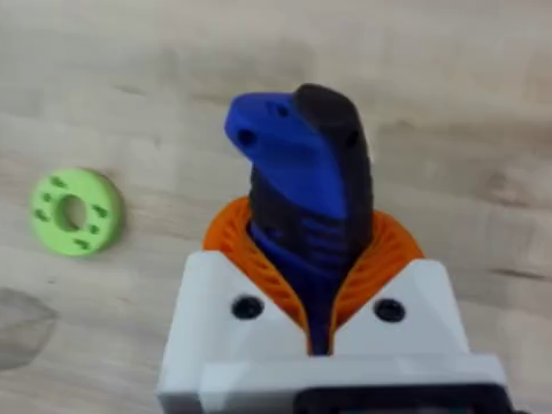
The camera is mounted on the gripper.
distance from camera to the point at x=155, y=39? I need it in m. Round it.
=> Roughly 0.41 m.
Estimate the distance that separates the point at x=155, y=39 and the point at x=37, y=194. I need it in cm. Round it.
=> Roughly 19 cm.
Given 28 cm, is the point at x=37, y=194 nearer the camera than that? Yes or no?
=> No.
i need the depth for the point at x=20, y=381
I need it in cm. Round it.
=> Roughly 48 cm.
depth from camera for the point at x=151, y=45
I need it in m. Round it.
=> Roughly 0.42 m.
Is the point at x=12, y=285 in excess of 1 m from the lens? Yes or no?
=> No.
